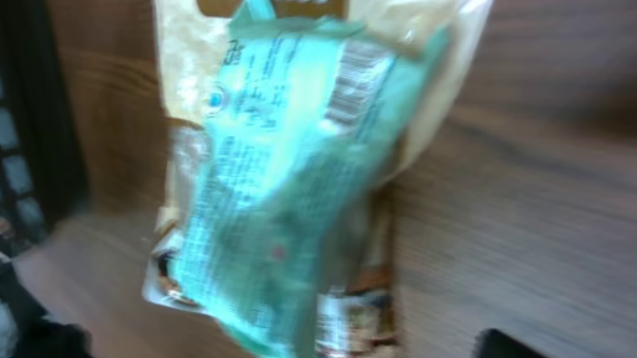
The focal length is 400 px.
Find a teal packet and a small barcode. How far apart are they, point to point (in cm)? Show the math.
Teal packet: at (314, 98), depth ≈ 12.9 cm
Small barcode: at (366, 60), depth ≈ 12.0 cm
Offset across the image ≈ 1.8 cm
Depth offset = 12.9 - 12.0 = 0.9 cm
Straight-line distance = sqrt(offset across the image^2 + depth offset^2) = sqrt(1.8^2 + 0.9^2) = 2.0 cm
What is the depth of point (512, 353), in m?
0.081
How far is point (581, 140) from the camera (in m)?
0.118
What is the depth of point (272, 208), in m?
0.138
